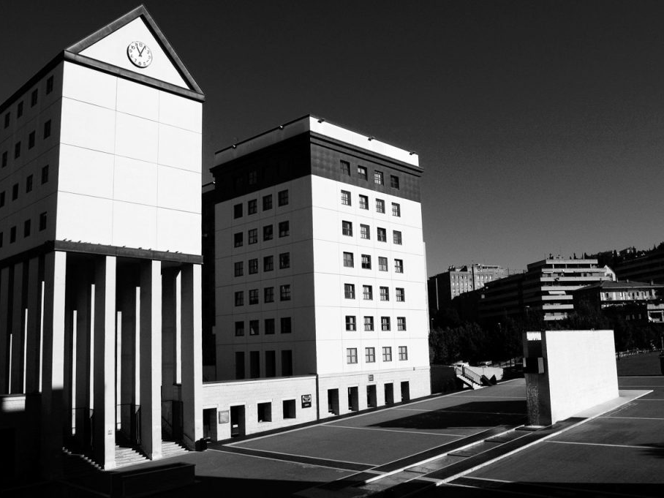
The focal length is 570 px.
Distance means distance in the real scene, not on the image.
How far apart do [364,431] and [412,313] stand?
2325 centimetres

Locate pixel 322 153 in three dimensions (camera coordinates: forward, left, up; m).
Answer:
(51.04, 0.80, 8.44)

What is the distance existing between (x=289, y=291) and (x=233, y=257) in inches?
340

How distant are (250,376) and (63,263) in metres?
26.3

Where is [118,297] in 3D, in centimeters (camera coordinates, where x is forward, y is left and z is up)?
(3911, 1439, -325)

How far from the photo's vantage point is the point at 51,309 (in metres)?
29.7

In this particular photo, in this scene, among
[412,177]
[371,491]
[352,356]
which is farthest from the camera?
[412,177]

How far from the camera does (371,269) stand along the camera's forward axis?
54.2 meters

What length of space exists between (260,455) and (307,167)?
2653 cm

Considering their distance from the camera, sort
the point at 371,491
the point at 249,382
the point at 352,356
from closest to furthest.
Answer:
the point at 371,491 < the point at 249,382 < the point at 352,356

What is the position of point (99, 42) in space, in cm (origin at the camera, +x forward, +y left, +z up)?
(3380, 1349, 1203)

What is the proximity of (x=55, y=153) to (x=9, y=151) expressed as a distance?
25.0 ft

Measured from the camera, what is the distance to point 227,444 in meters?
34.8

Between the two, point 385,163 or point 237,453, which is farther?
point 385,163

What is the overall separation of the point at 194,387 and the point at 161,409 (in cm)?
315

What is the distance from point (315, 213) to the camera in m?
49.5

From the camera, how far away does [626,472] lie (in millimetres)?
21860

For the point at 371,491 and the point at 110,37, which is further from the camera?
the point at 110,37

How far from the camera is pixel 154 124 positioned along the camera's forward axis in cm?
3576

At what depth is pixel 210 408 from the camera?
38839 mm

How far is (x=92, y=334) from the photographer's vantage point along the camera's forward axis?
37.0 m

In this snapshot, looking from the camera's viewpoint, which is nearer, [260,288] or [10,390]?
[10,390]

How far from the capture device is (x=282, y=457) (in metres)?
29.8
